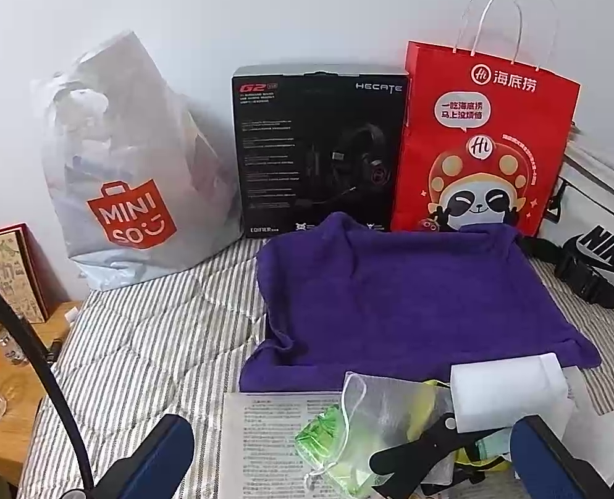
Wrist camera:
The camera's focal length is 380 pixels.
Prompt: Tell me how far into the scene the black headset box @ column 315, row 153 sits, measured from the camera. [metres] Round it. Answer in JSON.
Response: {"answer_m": 0.47}

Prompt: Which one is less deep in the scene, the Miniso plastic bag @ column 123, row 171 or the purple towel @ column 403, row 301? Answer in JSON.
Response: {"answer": "Miniso plastic bag"}

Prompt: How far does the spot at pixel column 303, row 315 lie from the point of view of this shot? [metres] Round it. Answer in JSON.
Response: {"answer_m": 0.42}

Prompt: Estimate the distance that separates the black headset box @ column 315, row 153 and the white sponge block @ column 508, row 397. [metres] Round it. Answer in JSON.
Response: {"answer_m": 0.36}

